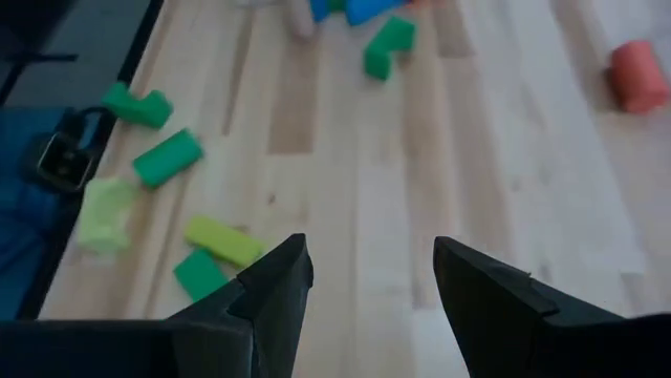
TCP vertical move in camera frame for the short green block at x=148, y=111	up
the short green block at x=148, y=111 distance to camera	35 cm
the small green block at x=375, y=58 side relative to gripper (left/right)	right
required lateral move for the short green block at x=148, y=111	left
gripper advance to level with the small green block at x=375, y=58	27 cm
